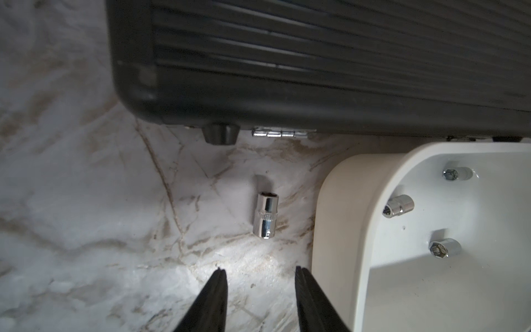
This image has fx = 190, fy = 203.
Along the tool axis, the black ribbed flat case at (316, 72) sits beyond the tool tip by 22 millimeters.
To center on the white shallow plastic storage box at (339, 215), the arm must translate right.
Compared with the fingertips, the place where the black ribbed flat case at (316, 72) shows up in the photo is higher.
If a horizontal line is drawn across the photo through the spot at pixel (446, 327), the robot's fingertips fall above it.
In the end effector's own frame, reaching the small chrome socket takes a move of 2 millimeters right, 3 millimeters up and 42 millimeters forward.
